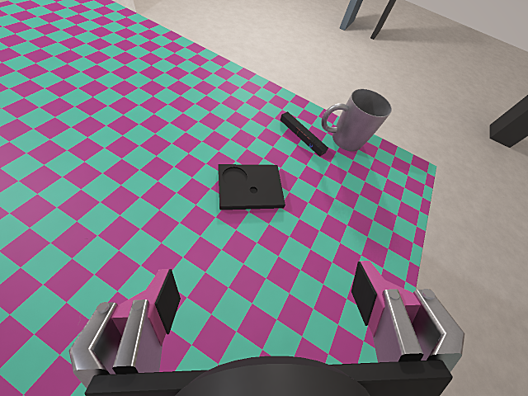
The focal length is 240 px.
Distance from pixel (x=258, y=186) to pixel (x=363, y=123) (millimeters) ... 206
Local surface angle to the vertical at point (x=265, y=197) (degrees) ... 90
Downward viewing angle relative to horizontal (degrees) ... 57
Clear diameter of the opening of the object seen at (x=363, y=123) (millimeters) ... 70
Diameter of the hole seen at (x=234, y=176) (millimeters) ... 38
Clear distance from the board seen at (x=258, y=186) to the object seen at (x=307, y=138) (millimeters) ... 88
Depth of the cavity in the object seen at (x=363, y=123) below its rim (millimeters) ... 81
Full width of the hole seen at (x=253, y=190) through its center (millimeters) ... 12
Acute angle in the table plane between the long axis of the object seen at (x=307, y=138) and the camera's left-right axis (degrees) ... 49
